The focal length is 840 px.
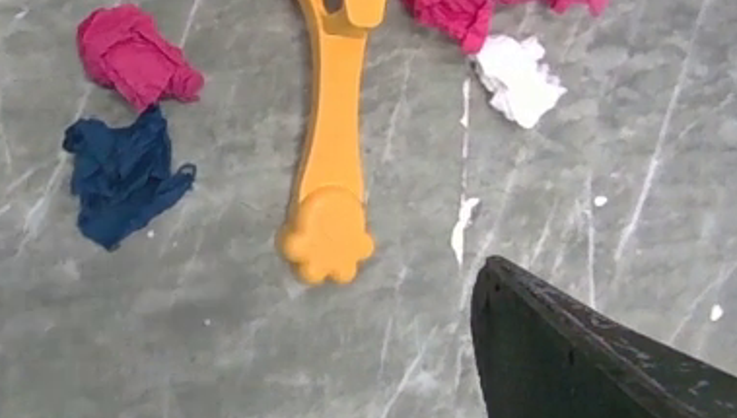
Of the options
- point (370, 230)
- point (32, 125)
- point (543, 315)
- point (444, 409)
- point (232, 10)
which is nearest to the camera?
point (543, 315)

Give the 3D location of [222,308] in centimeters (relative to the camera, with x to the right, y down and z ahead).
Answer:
(-6.1, 4.1, 34.9)

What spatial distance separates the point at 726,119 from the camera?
48.7 centimetres

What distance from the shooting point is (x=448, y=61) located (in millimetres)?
395

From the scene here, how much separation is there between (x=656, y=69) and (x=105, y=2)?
11.42 inches

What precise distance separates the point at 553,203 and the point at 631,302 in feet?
0.24

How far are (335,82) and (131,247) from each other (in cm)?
10.6

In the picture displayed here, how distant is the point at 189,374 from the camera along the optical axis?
0.34 meters

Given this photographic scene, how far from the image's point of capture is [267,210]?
1.167 feet

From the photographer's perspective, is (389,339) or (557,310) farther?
(389,339)

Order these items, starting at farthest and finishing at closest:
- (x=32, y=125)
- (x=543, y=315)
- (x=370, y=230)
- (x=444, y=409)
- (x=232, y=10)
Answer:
(x=444, y=409)
(x=370, y=230)
(x=232, y=10)
(x=32, y=125)
(x=543, y=315)

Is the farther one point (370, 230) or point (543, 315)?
point (370, 230)

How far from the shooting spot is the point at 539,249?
42.9 centimetres

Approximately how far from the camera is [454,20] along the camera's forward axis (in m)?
0.36

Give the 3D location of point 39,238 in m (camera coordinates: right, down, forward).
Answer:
(-0.126, 0.011, 0.310)

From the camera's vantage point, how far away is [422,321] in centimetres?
39.8

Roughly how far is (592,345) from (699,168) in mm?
406

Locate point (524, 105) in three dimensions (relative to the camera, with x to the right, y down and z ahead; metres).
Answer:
(0.071, -0.048, 0.398)

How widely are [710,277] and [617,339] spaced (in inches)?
16.23

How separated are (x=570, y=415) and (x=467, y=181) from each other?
11.94 inches

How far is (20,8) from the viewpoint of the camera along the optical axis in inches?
11.78

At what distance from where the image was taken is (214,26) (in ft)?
1.11

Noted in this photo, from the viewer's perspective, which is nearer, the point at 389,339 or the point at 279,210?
the point at 279,210
